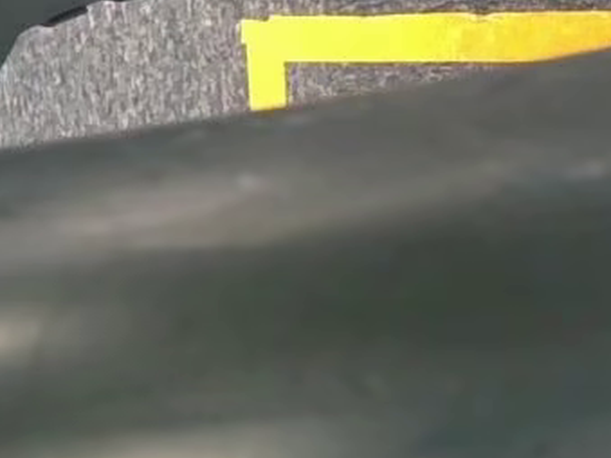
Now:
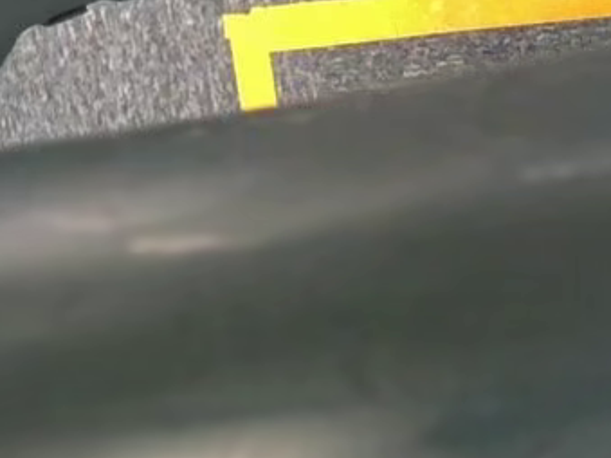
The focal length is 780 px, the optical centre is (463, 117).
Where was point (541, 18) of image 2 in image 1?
[557, 56]
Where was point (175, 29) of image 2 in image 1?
[193, 29]
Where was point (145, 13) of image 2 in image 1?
[165, 9]
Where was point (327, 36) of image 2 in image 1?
[342, 52]
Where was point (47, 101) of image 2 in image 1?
[60, 85]
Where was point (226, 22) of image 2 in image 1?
[243, 27]
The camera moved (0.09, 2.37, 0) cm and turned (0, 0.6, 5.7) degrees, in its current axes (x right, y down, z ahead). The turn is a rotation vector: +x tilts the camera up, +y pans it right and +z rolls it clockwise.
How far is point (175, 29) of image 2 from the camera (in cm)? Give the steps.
In image 1: (193, 29)
Lens distortion: small
With the camera's turn undone = (193, 29) rotated by (0, -0.6, -5.7) degrees = (176, 56)
Shift in y = 56 - 29 = 27 px
Pixels from centre = 56 - 117 = -61 px
Depth = (focal length * move down - pixels from centre * move ahead) / shift = (780 * 2.37 - (-61) * 0) / 27 = (1848.6 - 0) / 27 = 1848.6 / 27 = 68.5 cm
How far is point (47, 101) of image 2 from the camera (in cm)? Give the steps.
In image 1: (60, 85)
Lens distortion: small
With the camera's turn undone = (60, 85) rotated by (0, -0.6, -5.7) degrees = (48, 126)
Shift in y = 126 - 101 = 25 px
Pixels from centre = 126 - 117 = 9 px
Depth = (focal length * move down - pixels from centre * move ahead) / shift = (780 * 2.37 - 9 * 0) / 25 = (1848.6 - 0) / 25 = 1848.6 / 25 = 73.9 cm
